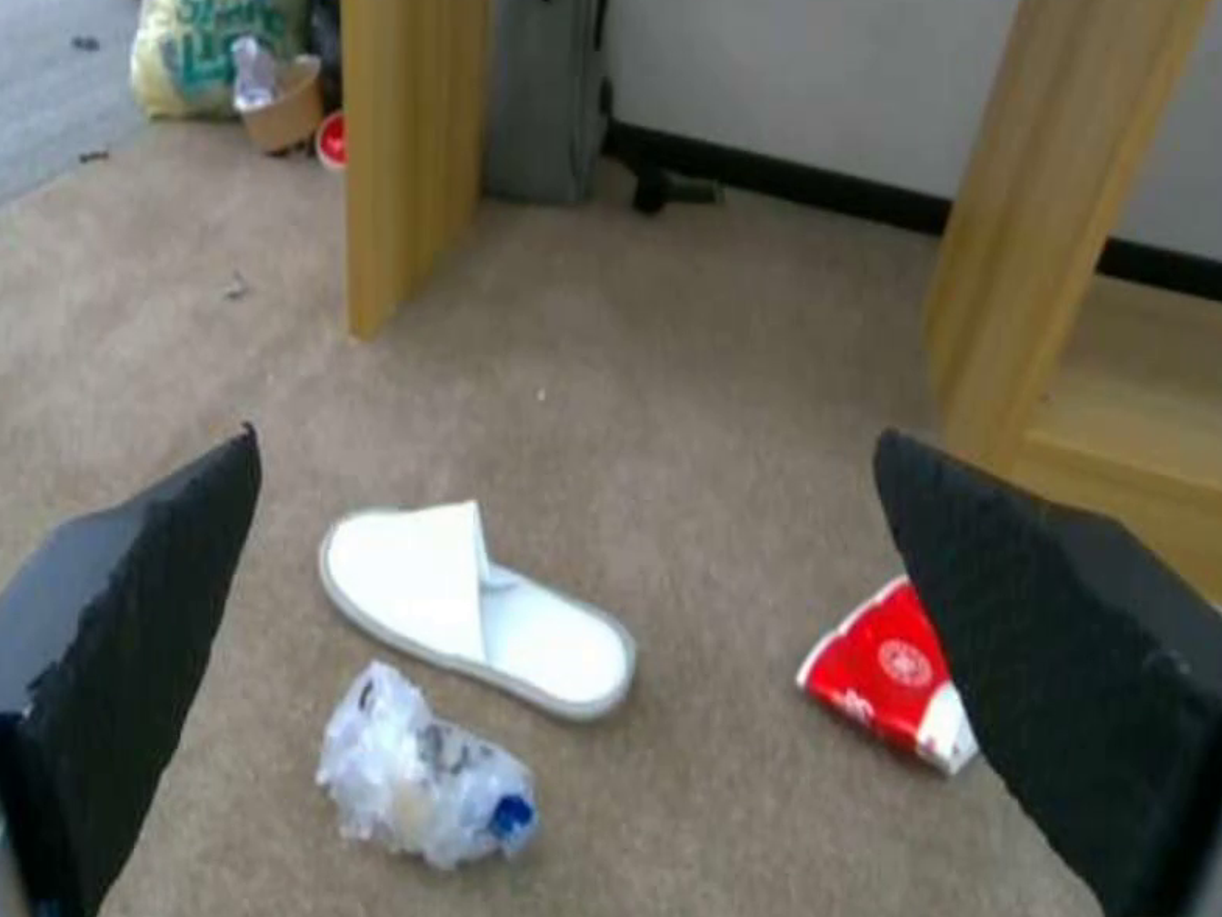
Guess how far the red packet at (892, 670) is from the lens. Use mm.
approximately 578 mm
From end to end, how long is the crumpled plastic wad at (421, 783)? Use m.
approximately 0.139 m
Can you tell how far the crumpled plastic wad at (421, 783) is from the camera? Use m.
approximately 0.458 m
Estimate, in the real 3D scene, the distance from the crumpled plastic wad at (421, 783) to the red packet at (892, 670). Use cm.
approximately 37.0 cm
